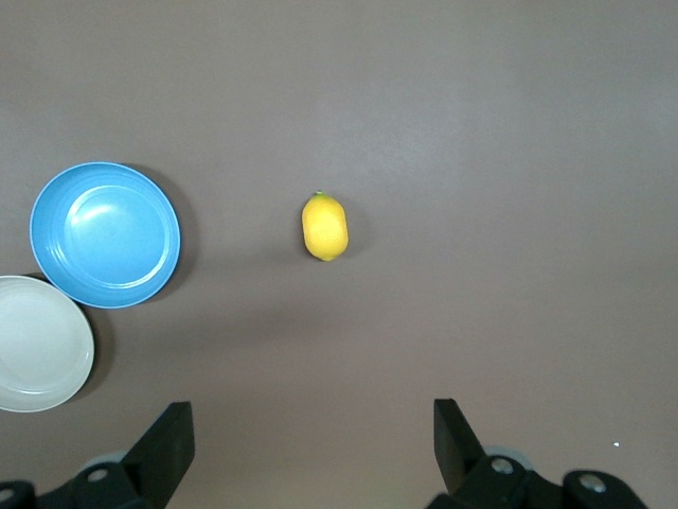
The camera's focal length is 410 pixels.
how far is it the yellow lemon at (324, 227) to the blue plate at (104, 233)
Measure in cm. Digits only.
31.2

What's the z-distance of the beige-pink plate at (37, 341) from the camera? Measure in cm. Digits only.
58.3

I'd like the distance from the camera to the yellow lemon at (324, 227). Measure in cm. Digits only.
52.1

What's the distance to the spot at pixel (520, 350) from the camera position? Measure in cm. Digits only.
61.8

farther from camera: the spot at pixel (499, 471) than the spot at pixel (514, 193)?
Nope

How much distance separates the camera from the spot at pixel (487, 269)? Measure in cm. Digits only.
59.7

